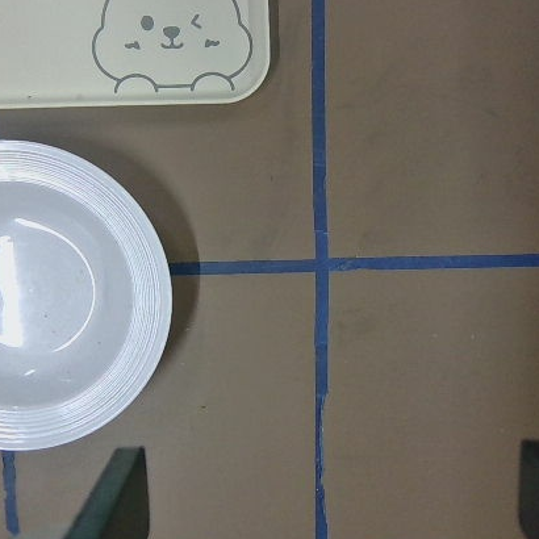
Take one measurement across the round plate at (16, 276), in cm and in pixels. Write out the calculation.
True span ≈ 22.2 cm
Edge pixels: (15, 142), (15, 448)
Span in pixels = 448 − 142 = 306 px
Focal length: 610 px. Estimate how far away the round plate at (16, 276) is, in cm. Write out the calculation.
Depth = focal length × true span ÷ span in pixels = 610 × 22.2 ÷ 306 = 44.3 cm
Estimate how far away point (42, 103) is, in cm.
44.3
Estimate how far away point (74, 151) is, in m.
0.450
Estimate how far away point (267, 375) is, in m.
0.473
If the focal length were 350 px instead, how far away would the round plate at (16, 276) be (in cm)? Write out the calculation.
Depth = focal length × true span ÷ span in pixels = 350 × 22.2 ÷ 306 = 25.4 cm
